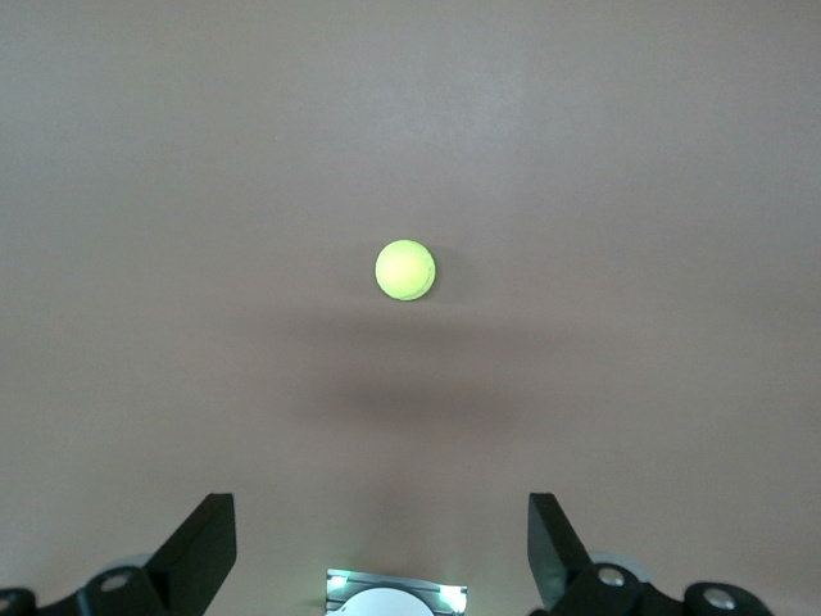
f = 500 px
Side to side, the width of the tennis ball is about 65 mm.
